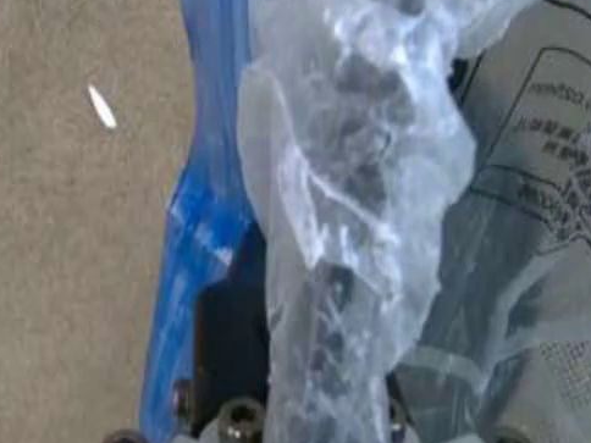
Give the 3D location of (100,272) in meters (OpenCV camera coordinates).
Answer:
(-0.142, 0.028, 0.420)

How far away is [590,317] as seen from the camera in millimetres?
277

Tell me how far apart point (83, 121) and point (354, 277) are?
1.245ft

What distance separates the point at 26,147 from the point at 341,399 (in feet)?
1.273

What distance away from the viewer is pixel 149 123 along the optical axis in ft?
1.433

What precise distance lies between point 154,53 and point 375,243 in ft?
1.258

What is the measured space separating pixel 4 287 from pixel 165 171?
0.133 m

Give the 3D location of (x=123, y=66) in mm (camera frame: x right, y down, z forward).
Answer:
(-127, -86, 435)

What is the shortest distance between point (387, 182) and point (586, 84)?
18.5 centimetres

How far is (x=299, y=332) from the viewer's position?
0.089m

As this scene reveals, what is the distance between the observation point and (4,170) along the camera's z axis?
410 mm

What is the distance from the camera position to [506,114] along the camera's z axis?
0.861ft

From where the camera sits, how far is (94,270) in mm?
419

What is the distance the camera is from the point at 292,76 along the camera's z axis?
0.094m

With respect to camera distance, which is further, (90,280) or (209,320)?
(90,280)

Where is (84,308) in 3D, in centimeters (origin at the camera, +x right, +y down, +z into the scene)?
(-15.3, 4.7, 41.5)

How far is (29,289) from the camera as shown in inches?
15.99

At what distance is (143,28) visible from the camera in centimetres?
44.0

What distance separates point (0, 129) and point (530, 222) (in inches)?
13.64
